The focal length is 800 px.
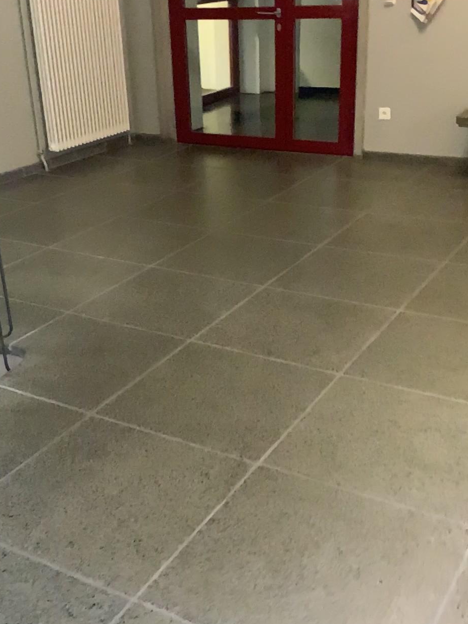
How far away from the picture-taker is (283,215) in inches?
196

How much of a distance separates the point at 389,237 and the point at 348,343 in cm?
139

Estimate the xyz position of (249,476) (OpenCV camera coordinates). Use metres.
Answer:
(0.05, 0.51, 2.51)

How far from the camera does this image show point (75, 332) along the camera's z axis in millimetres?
3505

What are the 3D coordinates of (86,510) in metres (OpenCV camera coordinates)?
(-0.44, 0.59, 2.38)

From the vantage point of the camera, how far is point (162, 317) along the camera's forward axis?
11.9 feet

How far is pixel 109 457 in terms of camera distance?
2.63 m

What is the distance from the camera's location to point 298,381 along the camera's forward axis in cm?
305

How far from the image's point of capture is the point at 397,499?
238cm

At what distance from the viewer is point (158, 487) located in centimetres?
248

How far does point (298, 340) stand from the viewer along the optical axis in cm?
338

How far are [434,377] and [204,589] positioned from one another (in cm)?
136

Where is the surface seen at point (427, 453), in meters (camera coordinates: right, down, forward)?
(0.62, 0.45, 2.58)

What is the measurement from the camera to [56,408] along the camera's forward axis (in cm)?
292
